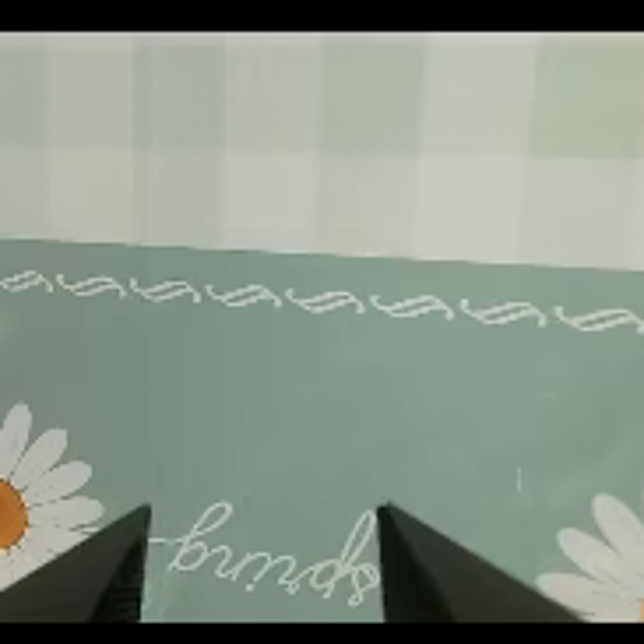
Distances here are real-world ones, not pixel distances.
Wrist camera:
Estimate the distance that separates the spot at (40, 329) and the spot at (272, 93).
Answer:
149mm
What is the distance between the camera and the spot at (519, 181)?
Answer:
318mm
How far is the spot at (139, 174) to the spot at (248, 114)?
Answer:
54mm
What's the depth to the spot at (139, 174)?
Answer:
346mm
Work out how far the spot at (272, 93) is from the camera's viewpoint.
Answer:
331mm
